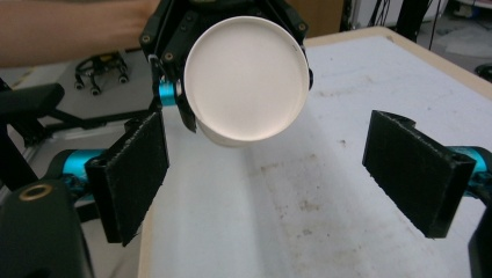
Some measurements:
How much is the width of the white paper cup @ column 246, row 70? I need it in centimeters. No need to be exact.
roughly 6 cm
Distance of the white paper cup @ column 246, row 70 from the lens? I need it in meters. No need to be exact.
It's about 0.13 m away.
